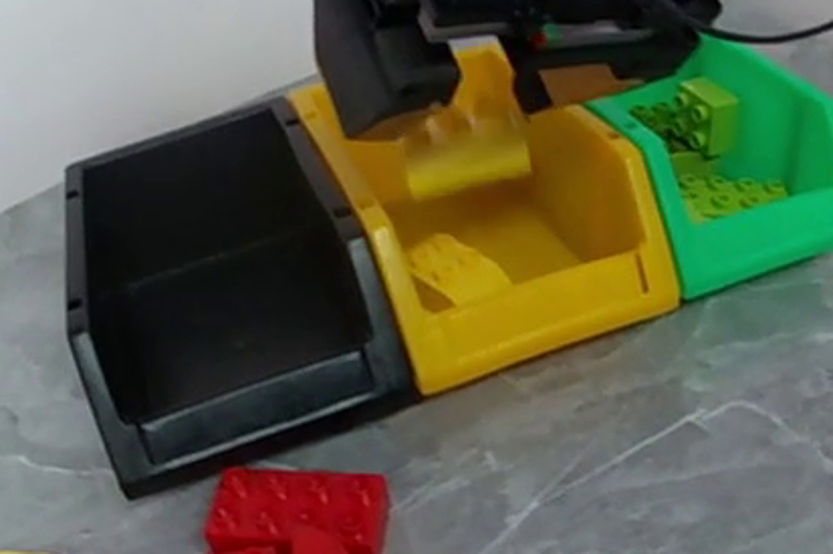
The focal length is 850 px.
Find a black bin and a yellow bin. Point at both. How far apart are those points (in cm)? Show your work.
Black bin: pixel (230, 327), depth ≈ 41.2 cm
Yellow bin: pixel (515, 232), depth ≈ 43.3 cm
Difference in the image plane ≈ 15.1 cm
Depth difference = 43.3 - 41.2 = 2.1 cm
Straight-line distance = √(difference in the image plane² + depth difference²) = √(15.1² + 2.1²) = 15.2 cm
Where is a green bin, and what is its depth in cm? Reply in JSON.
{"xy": [791, 125], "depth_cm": 38.1}
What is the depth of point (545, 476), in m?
0.323
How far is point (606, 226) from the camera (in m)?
0.370
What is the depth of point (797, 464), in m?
0.304
